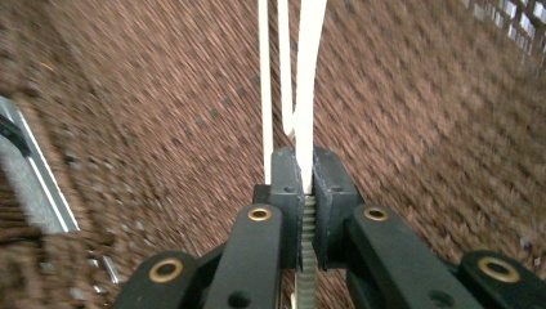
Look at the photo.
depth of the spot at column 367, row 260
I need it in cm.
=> ~6.3 centimetres
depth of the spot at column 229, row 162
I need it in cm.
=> ~19.4 centimetres
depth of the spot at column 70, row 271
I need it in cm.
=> ~10.7 centimetres
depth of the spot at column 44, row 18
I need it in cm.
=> ~22.0 centimetres
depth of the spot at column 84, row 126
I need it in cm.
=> ~17.4 centimetres
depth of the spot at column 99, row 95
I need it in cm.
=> ~21.5 centimetres
